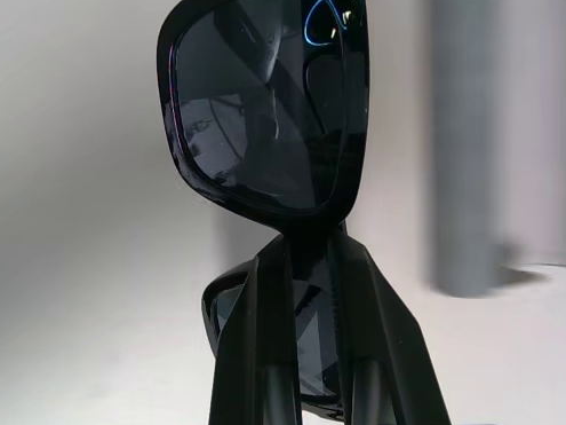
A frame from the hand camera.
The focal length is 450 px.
<question>Which of the sunglasses @ <266, 99> and point <422, 105> is at the greater distance from the camera?</question>
<answer>point <422, 105></answer>
<question>Could you check which is nearer to the camera, point <481, 146> or point <233, 26>?</question>
<answer>point <233, 26></answer>
<question>depth of point <431, 260>
Use centimeters. Leave out the unit.</question>
<answer>22.6</answer>
